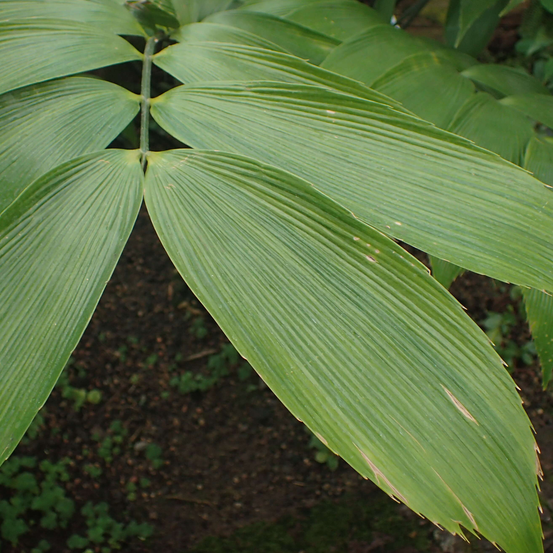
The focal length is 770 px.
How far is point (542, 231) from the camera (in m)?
0.322
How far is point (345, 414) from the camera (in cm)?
27.9
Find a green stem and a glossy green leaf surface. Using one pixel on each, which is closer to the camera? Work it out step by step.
Green stem: pixel (146, 93), depth: about 42.3 cm
Glossy green leaf surface: pixel (400, 180), depth: about 33.2 cm
Compare the depths: 33.2 < 42.3
Closer: glossy green leaf surface
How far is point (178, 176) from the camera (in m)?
0.346
